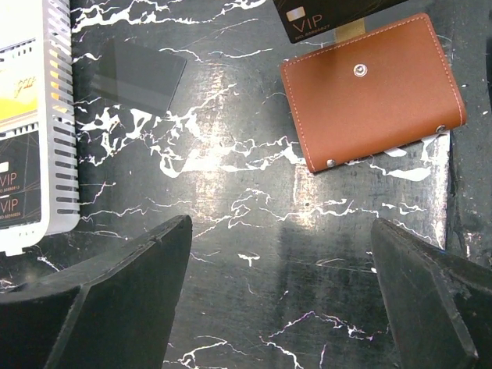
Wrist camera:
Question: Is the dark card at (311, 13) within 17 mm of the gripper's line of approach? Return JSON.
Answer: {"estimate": false}

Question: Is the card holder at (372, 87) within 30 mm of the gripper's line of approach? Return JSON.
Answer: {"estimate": false}

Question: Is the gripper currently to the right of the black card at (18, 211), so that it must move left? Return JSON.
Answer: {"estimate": true}

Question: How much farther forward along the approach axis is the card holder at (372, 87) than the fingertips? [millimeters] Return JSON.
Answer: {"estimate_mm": 109}

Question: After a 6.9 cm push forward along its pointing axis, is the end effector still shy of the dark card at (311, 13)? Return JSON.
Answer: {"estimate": true}

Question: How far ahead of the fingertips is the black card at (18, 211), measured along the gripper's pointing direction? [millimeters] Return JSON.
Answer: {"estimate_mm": 89}

